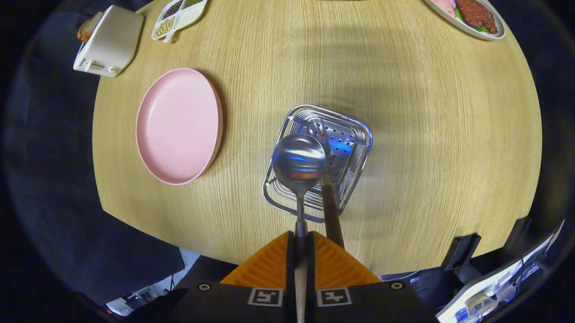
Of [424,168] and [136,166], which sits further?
[136,166]

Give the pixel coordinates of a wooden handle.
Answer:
(331, 215)

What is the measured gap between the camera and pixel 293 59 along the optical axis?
25.1 centimetres

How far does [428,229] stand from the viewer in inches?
9.15

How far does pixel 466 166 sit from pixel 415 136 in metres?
0.099

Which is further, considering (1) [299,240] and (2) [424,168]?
(2) [424,168]

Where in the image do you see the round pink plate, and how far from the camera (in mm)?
[179, 124], 302 mm

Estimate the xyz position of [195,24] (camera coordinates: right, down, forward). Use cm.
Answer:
(-19.3, -30.8, 28.8)

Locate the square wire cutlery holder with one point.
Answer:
(347, 134)

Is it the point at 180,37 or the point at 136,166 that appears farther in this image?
the point at 136,166

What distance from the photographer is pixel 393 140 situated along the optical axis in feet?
0.763

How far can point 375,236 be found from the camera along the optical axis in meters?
0.255

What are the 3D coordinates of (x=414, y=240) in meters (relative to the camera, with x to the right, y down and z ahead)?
(0.183, 0.137, 0.240)

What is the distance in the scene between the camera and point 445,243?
0.741 ft

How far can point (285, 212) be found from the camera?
280 millimetres

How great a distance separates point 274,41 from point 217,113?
0.150 meters

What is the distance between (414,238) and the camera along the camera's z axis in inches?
9.44

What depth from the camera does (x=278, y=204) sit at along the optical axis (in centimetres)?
28.1

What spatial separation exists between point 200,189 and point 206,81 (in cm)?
19.3

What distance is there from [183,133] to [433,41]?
422 mm
